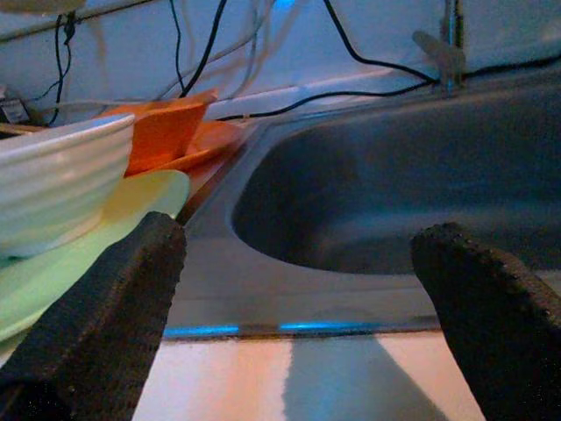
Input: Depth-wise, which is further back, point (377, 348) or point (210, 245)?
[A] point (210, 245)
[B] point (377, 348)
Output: A
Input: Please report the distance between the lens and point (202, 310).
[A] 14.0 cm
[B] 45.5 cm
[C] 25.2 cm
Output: A
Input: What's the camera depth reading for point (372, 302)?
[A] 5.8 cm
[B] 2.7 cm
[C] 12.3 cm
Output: C
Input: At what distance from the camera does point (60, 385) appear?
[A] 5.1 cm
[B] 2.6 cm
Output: A
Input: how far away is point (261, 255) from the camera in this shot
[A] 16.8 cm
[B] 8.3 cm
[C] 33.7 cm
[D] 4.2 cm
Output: A
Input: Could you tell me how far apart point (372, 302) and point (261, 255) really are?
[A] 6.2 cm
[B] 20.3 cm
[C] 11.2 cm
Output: A
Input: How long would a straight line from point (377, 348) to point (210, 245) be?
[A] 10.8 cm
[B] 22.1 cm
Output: A
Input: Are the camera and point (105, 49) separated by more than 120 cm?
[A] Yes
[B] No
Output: B
